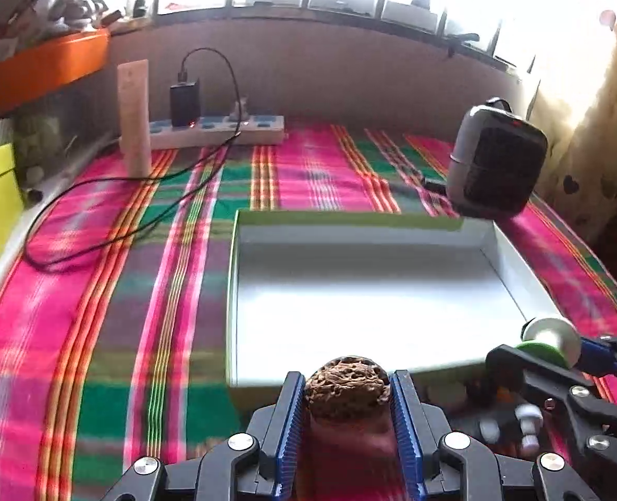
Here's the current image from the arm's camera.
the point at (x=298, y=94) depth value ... 56.0 centimeters
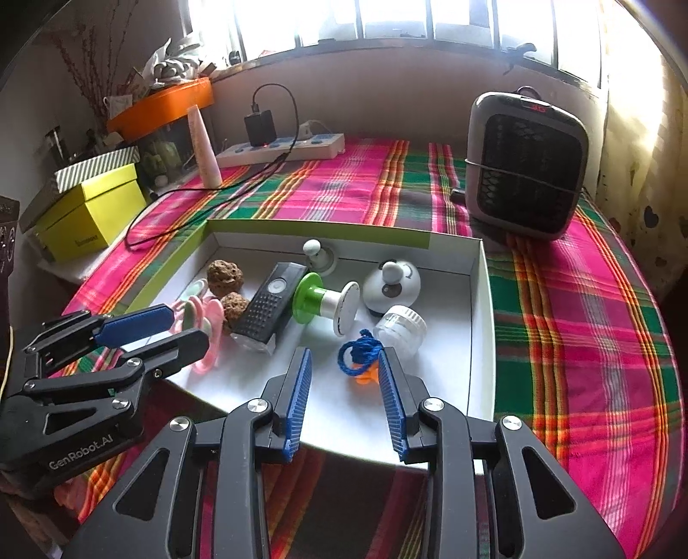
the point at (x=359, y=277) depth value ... 19.8 centimeters
